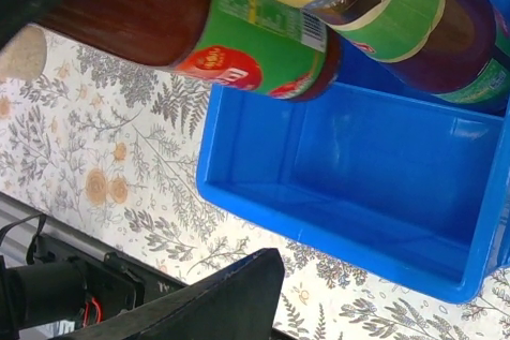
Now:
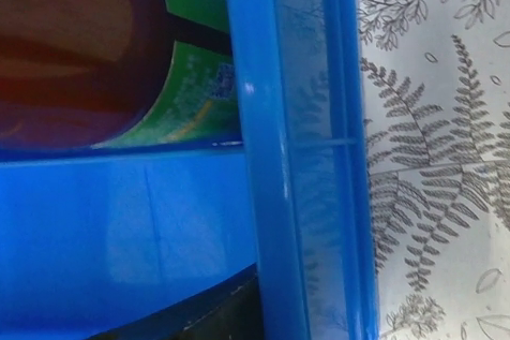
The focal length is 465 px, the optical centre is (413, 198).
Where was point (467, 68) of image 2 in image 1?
out of view
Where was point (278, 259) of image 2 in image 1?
moved
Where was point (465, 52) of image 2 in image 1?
out of view
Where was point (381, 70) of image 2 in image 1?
out of view
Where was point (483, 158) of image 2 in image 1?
out of view
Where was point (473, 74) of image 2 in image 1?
out of view
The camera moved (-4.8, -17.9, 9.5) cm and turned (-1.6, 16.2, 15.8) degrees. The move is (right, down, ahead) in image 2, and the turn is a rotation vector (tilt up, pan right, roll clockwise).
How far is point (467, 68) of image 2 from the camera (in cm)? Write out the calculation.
Same point in image 1: out of view, so can't triangulate
Estimated depth ~ 17.4 cm
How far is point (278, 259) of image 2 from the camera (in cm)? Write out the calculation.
Same point in image 1: it moved, so can't triangulate
Estimated depth ~ 10.4 cm
